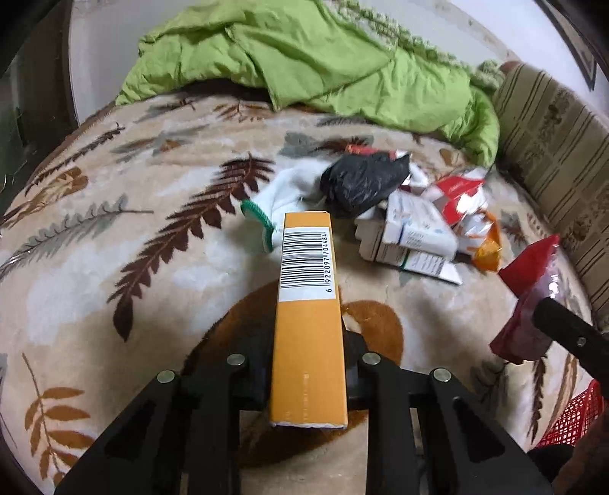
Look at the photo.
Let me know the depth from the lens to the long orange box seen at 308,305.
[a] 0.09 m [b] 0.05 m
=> a
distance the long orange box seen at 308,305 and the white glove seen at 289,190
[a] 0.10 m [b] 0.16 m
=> a
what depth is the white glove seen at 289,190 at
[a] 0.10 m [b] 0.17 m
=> b
